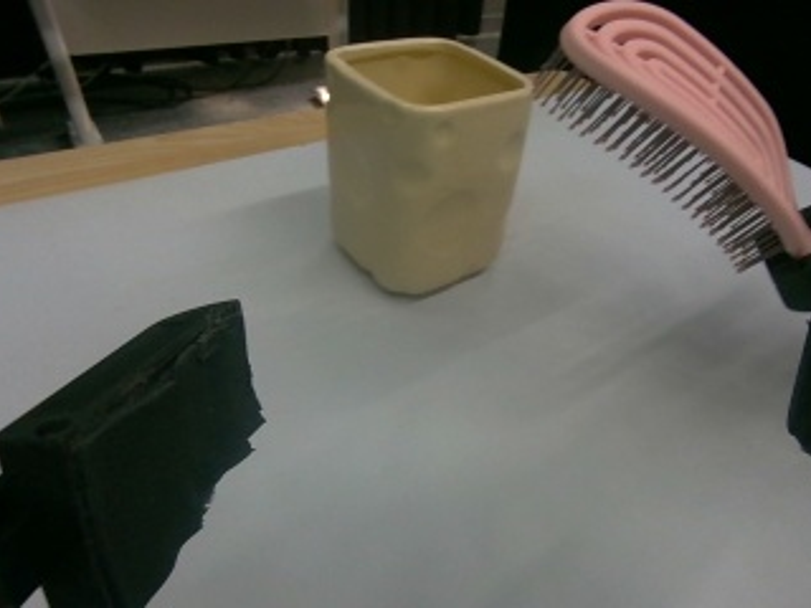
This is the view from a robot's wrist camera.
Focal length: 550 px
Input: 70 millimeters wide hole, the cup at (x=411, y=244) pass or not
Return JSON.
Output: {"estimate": false}
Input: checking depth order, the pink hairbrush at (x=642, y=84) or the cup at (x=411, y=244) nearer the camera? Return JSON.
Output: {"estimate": "pink hairbrush"}
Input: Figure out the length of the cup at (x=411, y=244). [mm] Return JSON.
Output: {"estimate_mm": 138}
